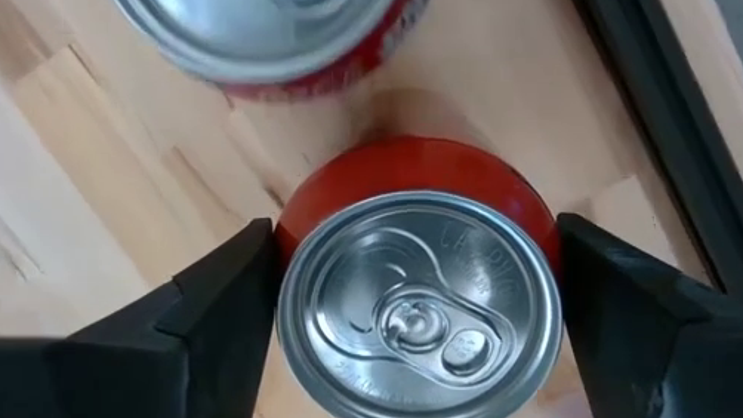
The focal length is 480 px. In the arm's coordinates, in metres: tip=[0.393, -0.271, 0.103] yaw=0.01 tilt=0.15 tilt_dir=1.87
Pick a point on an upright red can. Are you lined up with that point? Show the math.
Upright red can: at (415, 291)
Where the gripper would land: (401, 245)
Offset right in the image ≈ 0.001 m
Offset up in the image ≈ 0.002 m
Image right, in the arm's axes = (cos(yaw), sin(yaw)) = (cos(0.01), sin(0.01)) = (1.000, 0.010)
Image up, in the arm's axes = (-sin(yaw), cos(yaw)) = (-0.010, 1.000)
Move = offset right × image right + offset up × image up = 0.001 × (1.000, 0.010) + 0.002 × (-0.010, 1.000) = (0.001, 0.002) m
New position = tip + move = (0.393, -0.271) + (0.001, 0.002) = (0.394, -0.269) m
Distance to move = √(0.001² + 0.002²) = 0.002 m
Lined up (within 0.02 m)? 0.002 < 0.02, so yes
